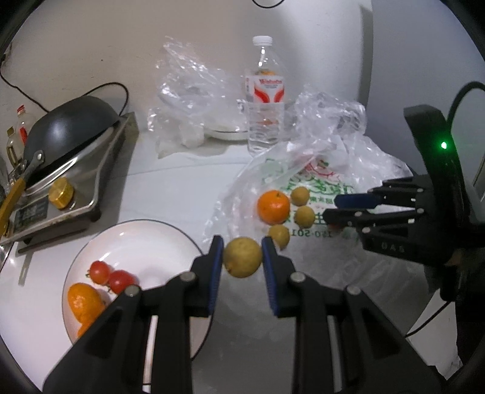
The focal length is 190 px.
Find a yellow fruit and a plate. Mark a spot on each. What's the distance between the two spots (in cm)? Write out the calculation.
Yellow fruit: pixel (243, 256), depth ≈ 10.4 cm
Plate: pixel (133, 239), depth ≈ 18.6 cm
Offset across the image ≈ 12.7 cm
Depth offset = 18.6 − 10.4 = 8.2 cm
Straight-line distance = √(offset across the image² + depth offset²) = √(12.7² + 8.2²) = 15.1 cm
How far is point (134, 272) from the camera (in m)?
0.165
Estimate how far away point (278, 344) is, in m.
0.120
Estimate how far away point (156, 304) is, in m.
0.063
